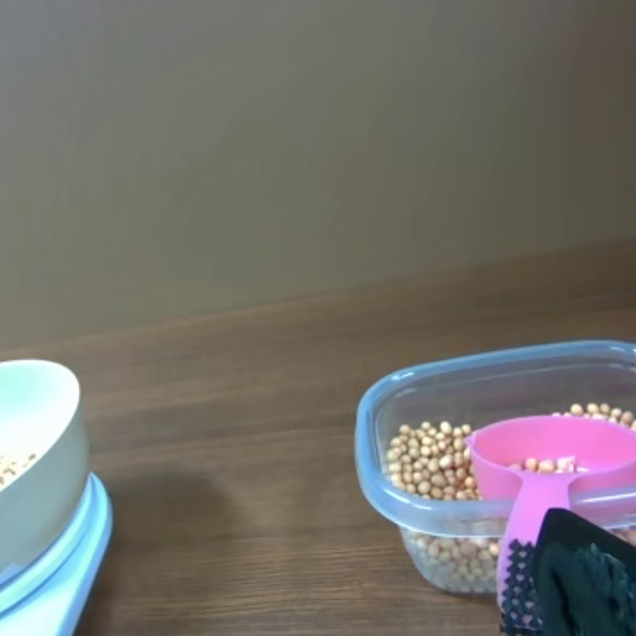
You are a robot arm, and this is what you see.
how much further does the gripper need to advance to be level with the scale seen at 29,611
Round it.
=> 14 cm in the pointing direction.
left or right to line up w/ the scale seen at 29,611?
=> Hmm, left.
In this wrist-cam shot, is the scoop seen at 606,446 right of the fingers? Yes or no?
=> yes
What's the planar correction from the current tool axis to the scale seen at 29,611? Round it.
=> The in-plane displacement from the gripper axis to the scale seen at 29,611 amounts to 12 cm left and 19 cm down.
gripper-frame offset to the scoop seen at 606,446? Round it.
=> It's 17 cm right, 10 cm down and 15 cm forward.
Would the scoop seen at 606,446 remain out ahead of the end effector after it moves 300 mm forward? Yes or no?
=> no
